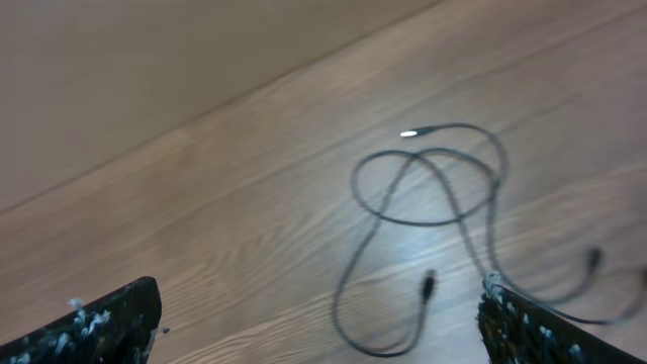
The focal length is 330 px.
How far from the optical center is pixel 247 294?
0.51m

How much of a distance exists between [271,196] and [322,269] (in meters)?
0.14

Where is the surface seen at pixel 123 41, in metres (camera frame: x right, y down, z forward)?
(-0.264, -0.185, 0.428)

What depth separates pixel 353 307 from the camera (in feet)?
1.54

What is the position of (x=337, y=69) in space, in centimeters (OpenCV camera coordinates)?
(2.2, -20.1, 58.2)

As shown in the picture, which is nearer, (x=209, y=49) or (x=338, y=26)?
(x=209, y=49)

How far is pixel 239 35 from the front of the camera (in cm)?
48.9

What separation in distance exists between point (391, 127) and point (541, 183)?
0.757 ft

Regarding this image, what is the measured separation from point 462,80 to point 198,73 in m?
0.43

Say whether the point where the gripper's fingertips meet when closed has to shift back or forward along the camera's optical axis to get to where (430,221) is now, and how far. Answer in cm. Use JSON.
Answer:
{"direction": "forward", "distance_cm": 38.7}

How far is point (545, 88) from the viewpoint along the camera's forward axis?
0.50 meters

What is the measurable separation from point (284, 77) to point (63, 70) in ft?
1.06

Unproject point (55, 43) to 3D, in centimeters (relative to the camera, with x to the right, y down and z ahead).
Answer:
(-33.0, -17.0, 39.8)

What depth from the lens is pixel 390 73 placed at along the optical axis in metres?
0.56

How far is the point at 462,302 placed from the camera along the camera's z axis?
445 mm

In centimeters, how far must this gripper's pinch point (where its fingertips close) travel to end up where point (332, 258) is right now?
40.8

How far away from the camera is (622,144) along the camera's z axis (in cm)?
46.1

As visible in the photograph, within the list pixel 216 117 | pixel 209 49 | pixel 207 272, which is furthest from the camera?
pixel 216 117

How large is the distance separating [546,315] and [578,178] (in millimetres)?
497

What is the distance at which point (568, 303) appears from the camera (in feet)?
1.39

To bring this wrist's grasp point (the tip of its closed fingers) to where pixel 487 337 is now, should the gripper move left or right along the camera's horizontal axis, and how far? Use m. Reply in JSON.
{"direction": "right", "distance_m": 0.047}

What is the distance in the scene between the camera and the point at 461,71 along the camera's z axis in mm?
537

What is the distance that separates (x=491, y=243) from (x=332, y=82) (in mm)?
362

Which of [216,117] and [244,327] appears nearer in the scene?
[244,327]

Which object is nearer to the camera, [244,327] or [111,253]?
[244,327]

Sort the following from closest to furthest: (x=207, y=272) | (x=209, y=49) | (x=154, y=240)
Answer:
(x=209, y=49) < (x=207, y=272) < (x=154, y=240)

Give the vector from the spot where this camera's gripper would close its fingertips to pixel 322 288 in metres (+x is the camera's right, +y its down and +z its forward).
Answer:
(-0.002, 0.123, 0.390)
